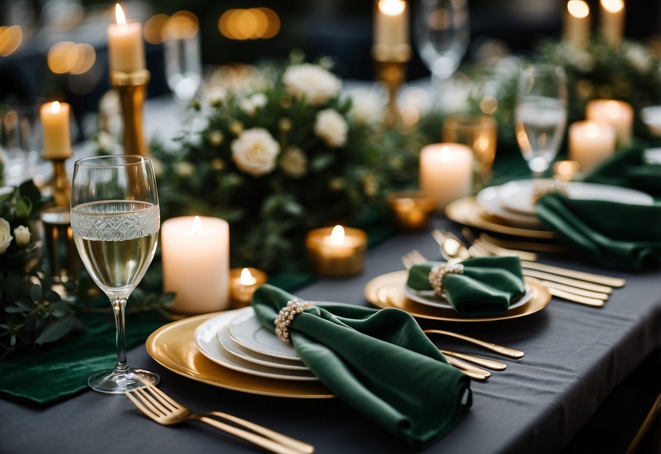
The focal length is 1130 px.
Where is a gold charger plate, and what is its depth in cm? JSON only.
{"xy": [208, 372], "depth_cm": 105.9}
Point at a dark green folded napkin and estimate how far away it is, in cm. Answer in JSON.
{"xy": [375, 365], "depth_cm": 100.3}
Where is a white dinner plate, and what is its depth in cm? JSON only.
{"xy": [575, 190], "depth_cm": 159.9}
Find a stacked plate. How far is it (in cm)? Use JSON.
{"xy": [249, 347], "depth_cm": 105.7}
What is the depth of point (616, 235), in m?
1.439
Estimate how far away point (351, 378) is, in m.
0.990
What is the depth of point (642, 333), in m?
1.227
